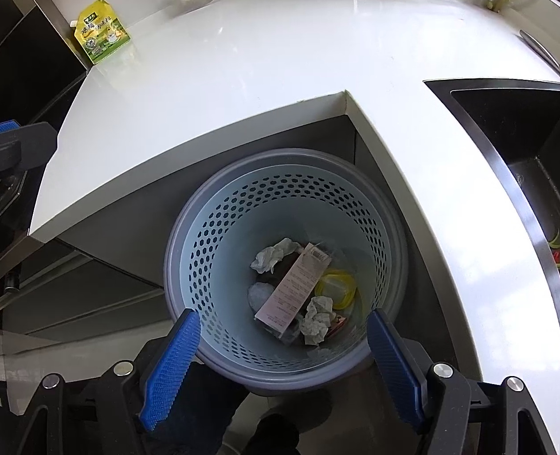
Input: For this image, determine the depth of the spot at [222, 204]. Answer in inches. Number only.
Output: 12.3
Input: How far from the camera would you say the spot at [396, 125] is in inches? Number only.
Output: 8.8
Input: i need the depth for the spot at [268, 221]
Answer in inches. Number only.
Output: 15.2
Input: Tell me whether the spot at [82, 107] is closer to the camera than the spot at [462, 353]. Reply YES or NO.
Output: NO
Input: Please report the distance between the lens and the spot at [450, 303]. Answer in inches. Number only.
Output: 6.5
